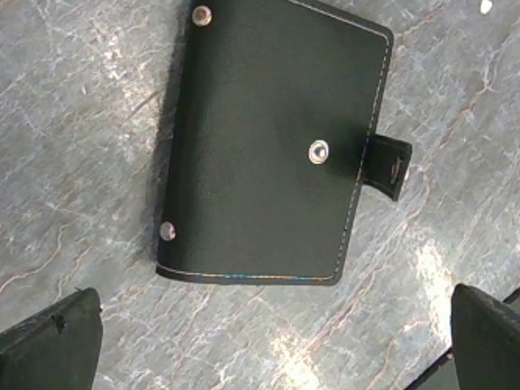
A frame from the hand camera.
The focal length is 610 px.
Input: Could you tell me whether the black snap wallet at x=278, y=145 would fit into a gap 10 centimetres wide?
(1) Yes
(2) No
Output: (1) Yes
